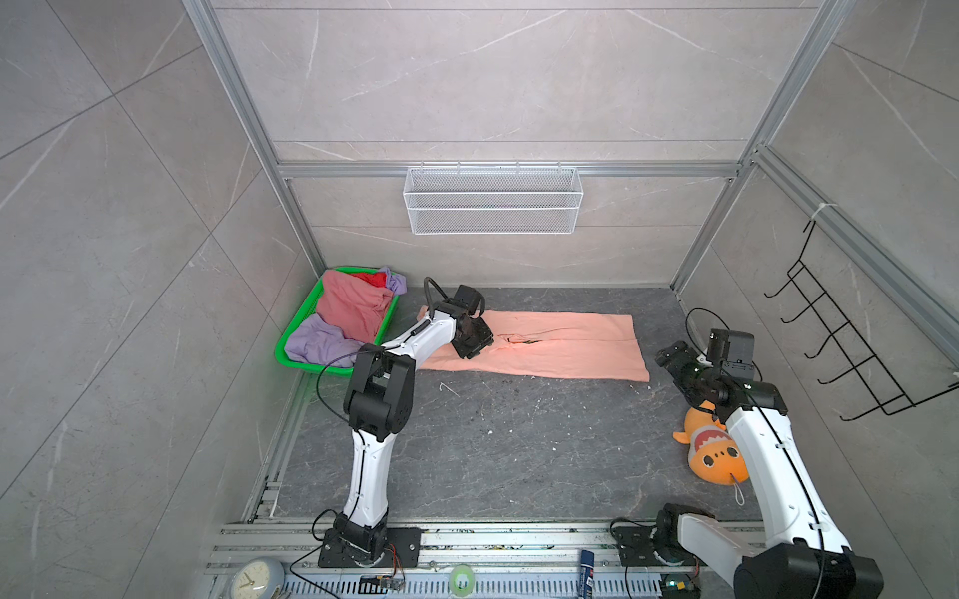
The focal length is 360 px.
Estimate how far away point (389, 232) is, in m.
1.10
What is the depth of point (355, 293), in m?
1.05
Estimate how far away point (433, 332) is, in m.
0.67
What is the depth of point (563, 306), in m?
1.19
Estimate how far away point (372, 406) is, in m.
0.58
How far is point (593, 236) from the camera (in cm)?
110.9
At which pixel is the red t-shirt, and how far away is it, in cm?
(379, 279), 107.7 cm
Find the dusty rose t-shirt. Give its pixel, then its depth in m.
(357, 307), 1.070 m
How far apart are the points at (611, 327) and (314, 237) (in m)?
0.95
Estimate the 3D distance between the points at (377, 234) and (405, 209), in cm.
25.2
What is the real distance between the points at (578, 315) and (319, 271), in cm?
83.9
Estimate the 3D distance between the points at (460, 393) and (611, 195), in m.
0.68
